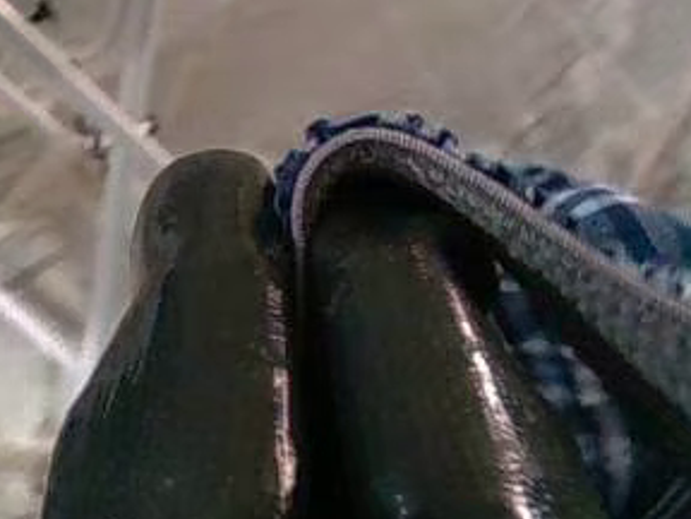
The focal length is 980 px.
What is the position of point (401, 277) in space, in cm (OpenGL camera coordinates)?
(0.4, -0.1, -7.3)

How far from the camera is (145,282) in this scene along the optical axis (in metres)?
0.076

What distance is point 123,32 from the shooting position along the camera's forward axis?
0.818 metres

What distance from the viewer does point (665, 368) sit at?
0.075m

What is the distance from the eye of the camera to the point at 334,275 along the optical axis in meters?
0.074

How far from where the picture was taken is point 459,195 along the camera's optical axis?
8.0cm

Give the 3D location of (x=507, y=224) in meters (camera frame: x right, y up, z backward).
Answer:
(0.013, 0.003, -0.080)

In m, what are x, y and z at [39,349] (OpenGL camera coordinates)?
(-0.364, -0.107, -1.150)

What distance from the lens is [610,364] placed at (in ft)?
0.257

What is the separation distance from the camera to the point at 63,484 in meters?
0.060

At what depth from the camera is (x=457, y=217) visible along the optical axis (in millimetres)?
80

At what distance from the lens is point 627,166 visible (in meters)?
1.292
